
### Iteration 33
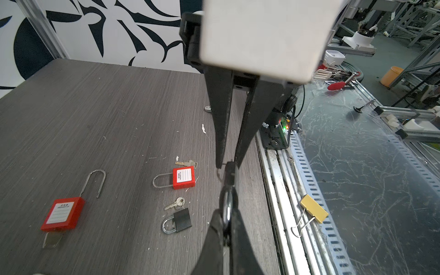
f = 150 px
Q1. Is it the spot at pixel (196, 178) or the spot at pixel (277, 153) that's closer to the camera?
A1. The spot at pixel (196, 178)

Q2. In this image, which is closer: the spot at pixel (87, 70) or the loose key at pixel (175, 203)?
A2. The loose key at pixel (175, 203)

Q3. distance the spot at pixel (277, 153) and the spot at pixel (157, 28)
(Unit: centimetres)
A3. 59.4 cm

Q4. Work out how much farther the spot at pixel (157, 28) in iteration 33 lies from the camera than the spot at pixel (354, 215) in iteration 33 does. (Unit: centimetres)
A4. 22.9 cm

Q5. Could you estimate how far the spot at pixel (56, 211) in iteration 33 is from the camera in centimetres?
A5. 26.2 cm


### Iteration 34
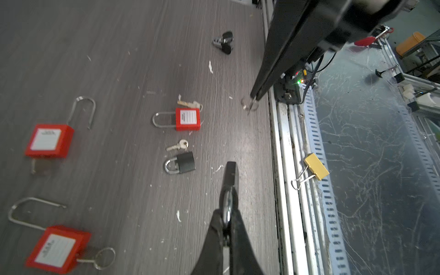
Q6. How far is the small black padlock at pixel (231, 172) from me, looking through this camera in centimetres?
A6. 10.9 cm

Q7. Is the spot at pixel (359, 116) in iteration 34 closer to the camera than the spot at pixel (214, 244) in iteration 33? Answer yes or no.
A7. No

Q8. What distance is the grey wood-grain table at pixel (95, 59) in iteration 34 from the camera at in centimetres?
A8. 31.3 cm

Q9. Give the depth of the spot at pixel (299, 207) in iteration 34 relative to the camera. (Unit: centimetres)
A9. 30.7 cm

